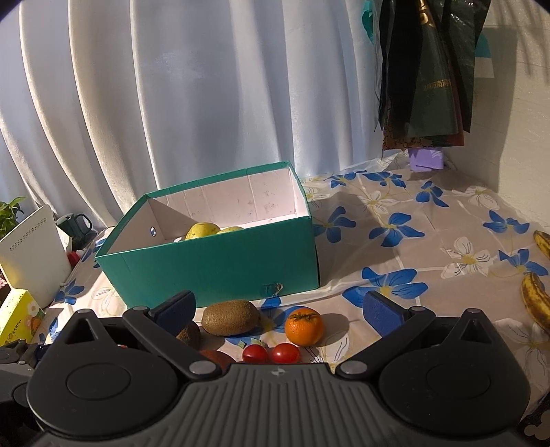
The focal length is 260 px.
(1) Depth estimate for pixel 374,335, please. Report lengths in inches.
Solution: 9.6 inches
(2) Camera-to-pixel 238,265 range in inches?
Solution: 11.3 inches
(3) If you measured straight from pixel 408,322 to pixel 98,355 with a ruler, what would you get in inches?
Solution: 3.8 inches
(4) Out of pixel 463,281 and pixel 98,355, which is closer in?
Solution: pixel 98,355
